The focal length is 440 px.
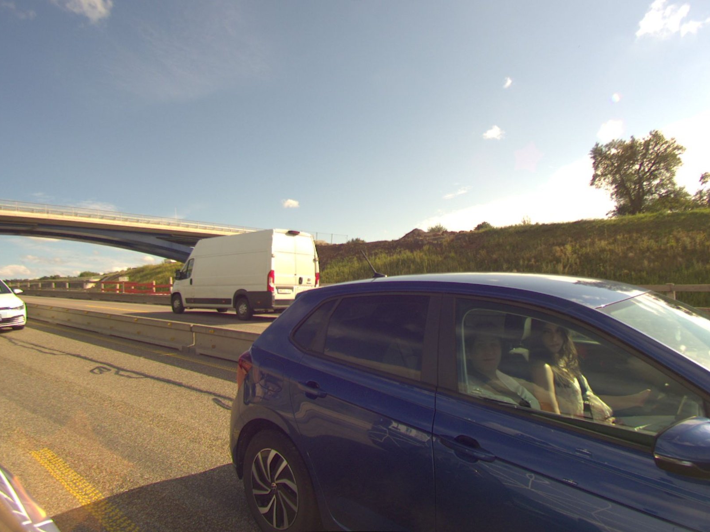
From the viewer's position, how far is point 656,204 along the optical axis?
61.7 meters

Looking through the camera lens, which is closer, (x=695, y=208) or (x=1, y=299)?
(x=1, y=299)

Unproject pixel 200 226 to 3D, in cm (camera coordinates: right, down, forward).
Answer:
(-2084, -516, 5994)

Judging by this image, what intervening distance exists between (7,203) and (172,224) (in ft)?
56.9

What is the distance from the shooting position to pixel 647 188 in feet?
186

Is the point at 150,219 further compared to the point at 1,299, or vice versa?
the point at 150,219

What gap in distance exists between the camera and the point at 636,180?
188ft

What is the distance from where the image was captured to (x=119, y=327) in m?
10.3

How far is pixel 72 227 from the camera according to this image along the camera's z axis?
4946 cm

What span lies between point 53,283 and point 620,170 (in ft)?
211

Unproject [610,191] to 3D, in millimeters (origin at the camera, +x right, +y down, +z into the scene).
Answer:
(35883, -10208, 61764)

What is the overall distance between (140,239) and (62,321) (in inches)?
1850

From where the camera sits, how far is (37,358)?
7870 millimetres

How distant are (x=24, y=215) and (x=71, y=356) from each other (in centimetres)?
4622

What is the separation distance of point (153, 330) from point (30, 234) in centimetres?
5350

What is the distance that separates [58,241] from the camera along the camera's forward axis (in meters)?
55.2

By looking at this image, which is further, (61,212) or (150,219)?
(150,219)

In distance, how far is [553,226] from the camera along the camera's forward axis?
49126 mm

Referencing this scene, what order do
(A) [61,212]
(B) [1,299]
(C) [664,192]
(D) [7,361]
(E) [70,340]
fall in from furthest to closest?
(C) [664,192]
(A) [61,212]
(B) [1,299]
(E) [70,340]
(D) [7,361]

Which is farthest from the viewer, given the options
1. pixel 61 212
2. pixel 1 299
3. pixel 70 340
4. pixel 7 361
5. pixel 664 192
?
pixel 664 192

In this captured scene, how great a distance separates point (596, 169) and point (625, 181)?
422 centimetres

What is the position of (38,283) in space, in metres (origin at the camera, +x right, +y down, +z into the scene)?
(-28.76, 1.52, 40.52)

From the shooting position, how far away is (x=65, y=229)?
49572mm
